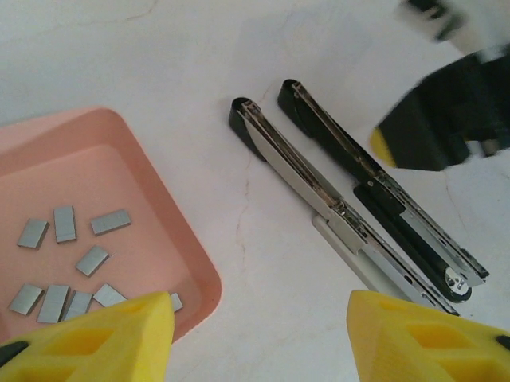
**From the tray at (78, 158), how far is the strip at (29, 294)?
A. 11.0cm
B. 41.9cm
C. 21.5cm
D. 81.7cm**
A

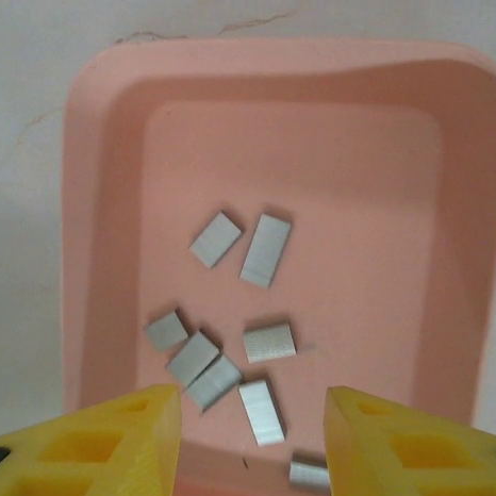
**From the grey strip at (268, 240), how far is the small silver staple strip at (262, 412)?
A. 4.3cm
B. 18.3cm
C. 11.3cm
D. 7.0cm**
D

